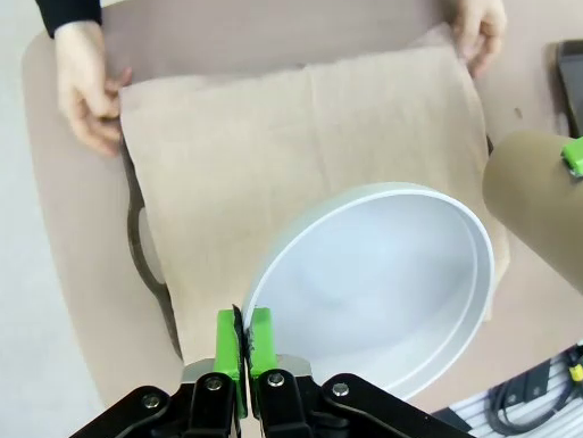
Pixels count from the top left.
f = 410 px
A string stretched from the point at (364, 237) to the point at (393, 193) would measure 3.1 centimeters.
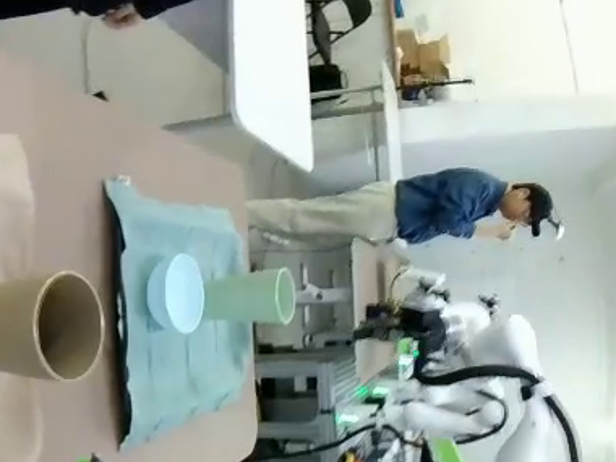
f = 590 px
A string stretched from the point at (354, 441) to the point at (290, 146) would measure 161.5 centimeters.
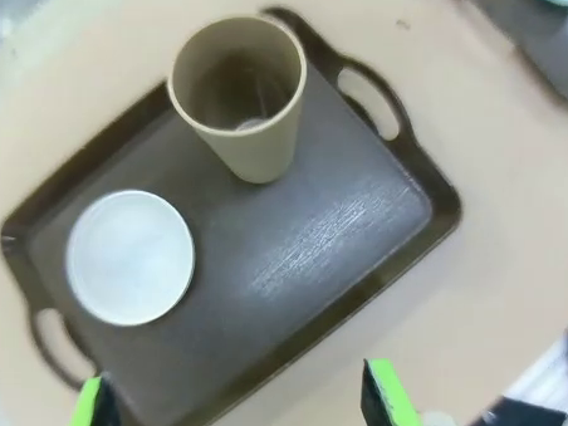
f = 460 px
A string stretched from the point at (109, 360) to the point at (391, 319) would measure 27.5 centimeters.
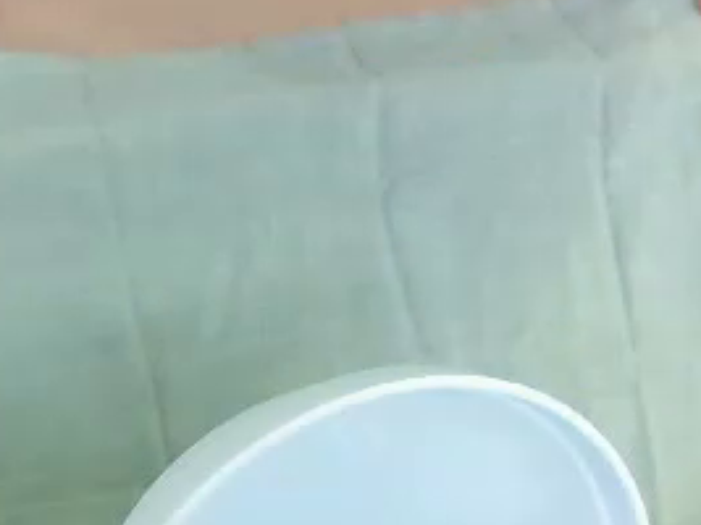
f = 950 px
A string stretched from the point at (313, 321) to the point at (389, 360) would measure 3.6 centimeters.
